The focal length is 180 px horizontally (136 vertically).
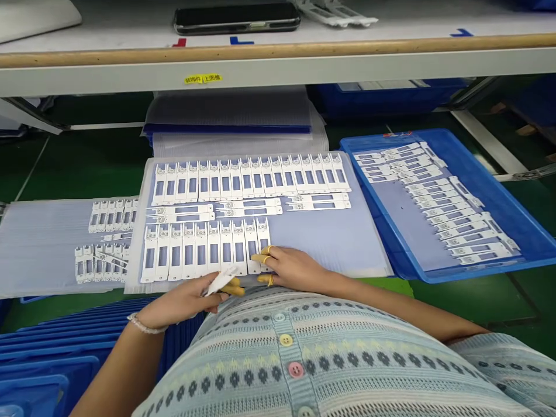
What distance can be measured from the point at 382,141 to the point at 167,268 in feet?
2.657

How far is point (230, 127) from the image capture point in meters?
0.535

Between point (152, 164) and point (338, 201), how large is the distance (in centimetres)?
46.1

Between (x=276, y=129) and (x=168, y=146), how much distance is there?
32.3 cm

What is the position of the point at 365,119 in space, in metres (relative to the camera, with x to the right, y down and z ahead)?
(0.414, -0.577, 0.957)

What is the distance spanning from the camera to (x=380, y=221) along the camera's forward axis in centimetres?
52.6

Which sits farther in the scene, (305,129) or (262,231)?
(305,129)

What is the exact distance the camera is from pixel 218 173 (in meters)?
0.423

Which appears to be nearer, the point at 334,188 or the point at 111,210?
the point at 334,188

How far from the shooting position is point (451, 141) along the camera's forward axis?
66.0 cm

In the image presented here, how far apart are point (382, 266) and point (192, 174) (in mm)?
489

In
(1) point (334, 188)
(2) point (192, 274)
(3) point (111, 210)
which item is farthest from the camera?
(3) point (111, 210)

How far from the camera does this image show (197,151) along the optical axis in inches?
19.23

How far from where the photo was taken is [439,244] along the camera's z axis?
571 millimetres

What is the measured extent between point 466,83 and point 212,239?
1296 mm

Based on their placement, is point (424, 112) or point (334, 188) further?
point (424, 112)

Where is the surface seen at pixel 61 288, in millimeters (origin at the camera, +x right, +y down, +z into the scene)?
(-628, 307, 446)

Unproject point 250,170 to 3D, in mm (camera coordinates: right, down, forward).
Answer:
(-69, -121, 439)

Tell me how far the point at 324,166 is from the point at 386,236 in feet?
0.980

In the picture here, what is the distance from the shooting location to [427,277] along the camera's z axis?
1.485 ft

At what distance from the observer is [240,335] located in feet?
0.587

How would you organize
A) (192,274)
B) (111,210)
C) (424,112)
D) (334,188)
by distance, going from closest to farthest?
(192,274)
(334,188)
(111,210)
(424,112)

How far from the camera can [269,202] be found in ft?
1.351
